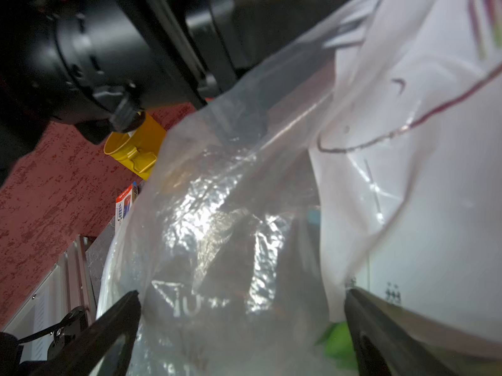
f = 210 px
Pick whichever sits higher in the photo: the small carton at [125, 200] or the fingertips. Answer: the small carton at [125, 200]
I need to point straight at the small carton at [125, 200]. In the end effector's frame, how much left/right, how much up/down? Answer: left 247 mm; down 137 mm
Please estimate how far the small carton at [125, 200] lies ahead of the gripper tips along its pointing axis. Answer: about 315 mm
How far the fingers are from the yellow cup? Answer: about 299 mm
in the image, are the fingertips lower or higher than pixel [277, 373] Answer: higher
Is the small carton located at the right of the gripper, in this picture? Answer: no
